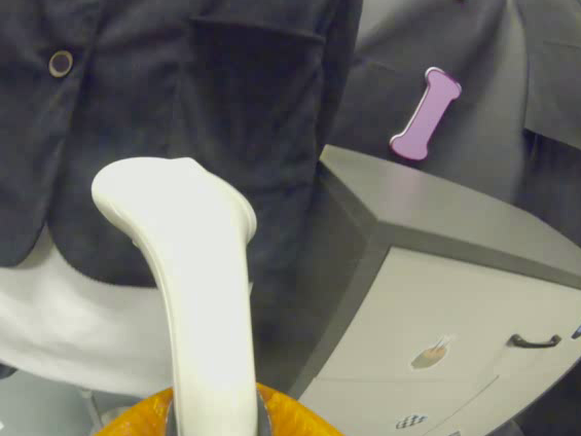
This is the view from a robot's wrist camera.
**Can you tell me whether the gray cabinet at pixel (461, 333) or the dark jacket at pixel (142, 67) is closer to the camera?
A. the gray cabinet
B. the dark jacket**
B. the dark jacket

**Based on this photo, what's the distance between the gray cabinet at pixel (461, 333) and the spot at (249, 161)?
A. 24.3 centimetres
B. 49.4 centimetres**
A. 24.3 centimetres

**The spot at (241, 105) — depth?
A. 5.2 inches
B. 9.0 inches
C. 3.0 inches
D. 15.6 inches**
B. 9.0 inches

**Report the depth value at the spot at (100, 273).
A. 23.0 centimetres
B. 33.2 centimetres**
A. 23.0 centimetres

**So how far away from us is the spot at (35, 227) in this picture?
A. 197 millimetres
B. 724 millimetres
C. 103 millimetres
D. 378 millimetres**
A. 197 millimetres

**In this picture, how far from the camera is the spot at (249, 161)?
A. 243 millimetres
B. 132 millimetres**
A. 243 millimetres

